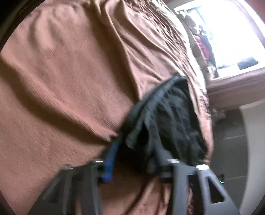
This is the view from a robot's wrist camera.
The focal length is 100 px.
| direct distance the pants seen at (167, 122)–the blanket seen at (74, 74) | 0.150 m |
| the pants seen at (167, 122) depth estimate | 0.162 m |
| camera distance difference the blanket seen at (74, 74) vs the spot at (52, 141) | 0.024 m |
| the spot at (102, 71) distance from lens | 0.115 m |
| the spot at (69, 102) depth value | 0.081 m |
